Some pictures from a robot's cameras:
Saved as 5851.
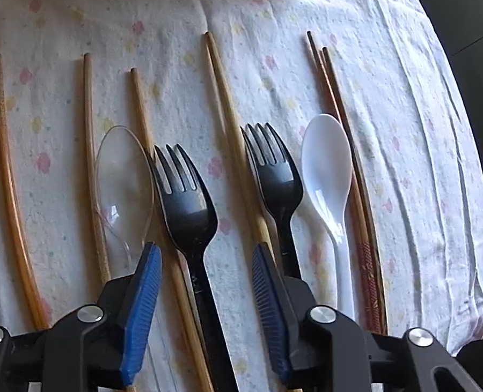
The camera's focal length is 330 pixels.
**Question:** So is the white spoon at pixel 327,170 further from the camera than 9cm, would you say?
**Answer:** Yes

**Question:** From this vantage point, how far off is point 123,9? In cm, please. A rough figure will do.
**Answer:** About 16cm

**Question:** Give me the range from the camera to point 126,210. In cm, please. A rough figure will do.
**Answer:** About 15cm

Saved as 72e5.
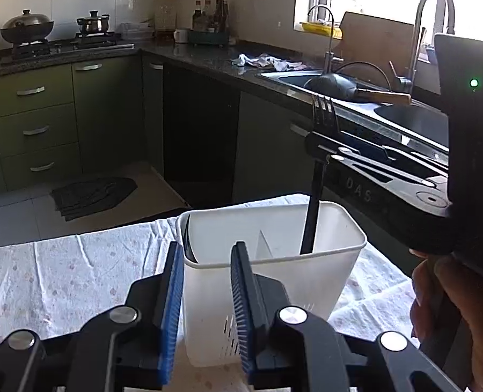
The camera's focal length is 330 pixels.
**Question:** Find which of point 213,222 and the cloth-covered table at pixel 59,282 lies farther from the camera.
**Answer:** The cloth-covered table at pixel 59,282

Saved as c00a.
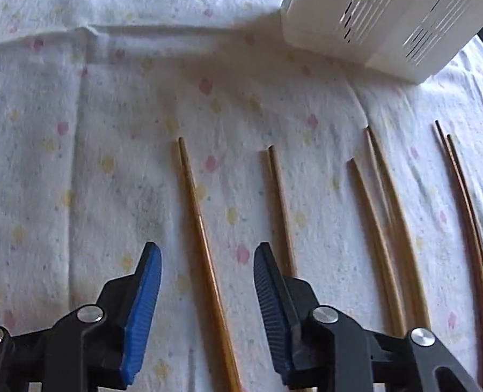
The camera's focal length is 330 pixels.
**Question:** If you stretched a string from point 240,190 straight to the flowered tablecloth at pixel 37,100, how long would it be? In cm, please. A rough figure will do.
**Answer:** About 13cm

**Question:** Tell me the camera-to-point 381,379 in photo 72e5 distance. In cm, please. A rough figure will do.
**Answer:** About 6cm

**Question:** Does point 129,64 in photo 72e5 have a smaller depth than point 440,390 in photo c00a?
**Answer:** No

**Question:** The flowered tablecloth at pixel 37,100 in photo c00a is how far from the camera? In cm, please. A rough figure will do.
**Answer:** About 16cm

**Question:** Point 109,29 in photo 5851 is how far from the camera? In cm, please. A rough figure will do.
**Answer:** About 16cm

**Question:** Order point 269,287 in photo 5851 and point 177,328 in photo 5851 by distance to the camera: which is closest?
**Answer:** Point 269,287 in photo 5851

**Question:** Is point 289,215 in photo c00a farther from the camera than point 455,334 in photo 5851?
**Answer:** No

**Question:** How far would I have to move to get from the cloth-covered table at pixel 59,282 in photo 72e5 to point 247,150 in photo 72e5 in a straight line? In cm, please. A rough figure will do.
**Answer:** About 87cm

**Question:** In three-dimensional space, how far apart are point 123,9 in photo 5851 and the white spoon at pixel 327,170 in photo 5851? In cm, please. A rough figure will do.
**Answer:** About 15cm

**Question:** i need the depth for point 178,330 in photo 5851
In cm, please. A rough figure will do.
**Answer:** About 15cm

